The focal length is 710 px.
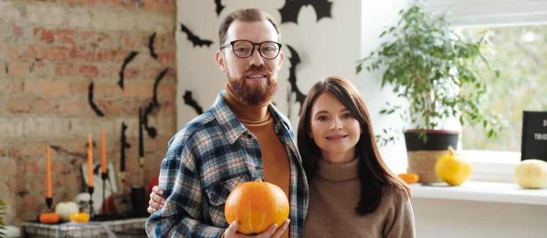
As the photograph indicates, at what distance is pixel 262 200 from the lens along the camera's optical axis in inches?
62.9

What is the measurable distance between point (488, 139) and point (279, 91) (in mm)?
948

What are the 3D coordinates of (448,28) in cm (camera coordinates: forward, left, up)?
(316, -77, 40)

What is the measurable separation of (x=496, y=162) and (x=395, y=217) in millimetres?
1257

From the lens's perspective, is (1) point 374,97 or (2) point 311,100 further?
(1) point 374,97

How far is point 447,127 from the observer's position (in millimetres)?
3238

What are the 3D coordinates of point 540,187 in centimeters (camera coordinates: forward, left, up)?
(271, -101, -26)

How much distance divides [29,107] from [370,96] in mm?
1464

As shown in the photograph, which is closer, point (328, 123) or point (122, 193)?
point (328, 123)

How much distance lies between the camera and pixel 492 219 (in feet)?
9.46

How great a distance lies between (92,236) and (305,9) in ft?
4.32

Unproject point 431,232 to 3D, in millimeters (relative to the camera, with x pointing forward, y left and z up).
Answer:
(3018, -668, -481)

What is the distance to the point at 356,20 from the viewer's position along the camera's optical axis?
2969mm

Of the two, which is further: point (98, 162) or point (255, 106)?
point (98, 162)

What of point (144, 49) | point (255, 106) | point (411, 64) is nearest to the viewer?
point (255, 106)

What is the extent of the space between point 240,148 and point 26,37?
1605 mm

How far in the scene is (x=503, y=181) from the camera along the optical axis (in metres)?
3.04

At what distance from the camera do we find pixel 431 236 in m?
3.02

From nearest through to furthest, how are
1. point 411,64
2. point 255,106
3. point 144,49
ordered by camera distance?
point 255,106
point 411,64
point 144,49

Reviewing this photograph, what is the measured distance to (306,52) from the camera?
3137 millimetres

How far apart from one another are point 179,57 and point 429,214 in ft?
4.73

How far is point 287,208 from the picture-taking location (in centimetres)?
168

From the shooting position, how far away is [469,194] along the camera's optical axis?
2709 mm
